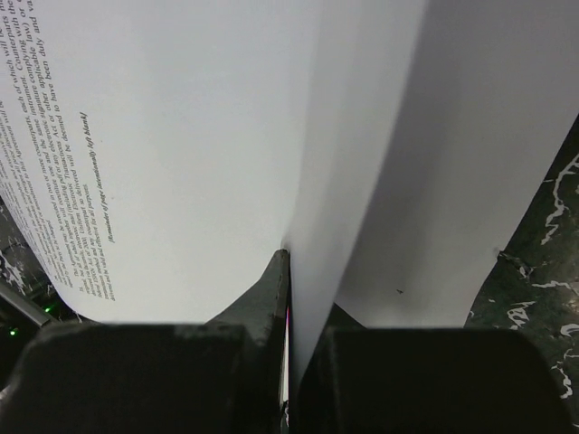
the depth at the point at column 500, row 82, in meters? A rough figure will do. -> Around 0.09 meters.
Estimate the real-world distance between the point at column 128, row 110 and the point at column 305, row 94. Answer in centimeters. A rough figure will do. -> It comes to 8 centimeters.
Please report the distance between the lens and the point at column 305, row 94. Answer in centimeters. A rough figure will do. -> Roughly 11 centimeters.
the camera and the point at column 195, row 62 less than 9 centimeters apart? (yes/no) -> No.
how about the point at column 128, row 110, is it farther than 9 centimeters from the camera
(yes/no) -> Yes.
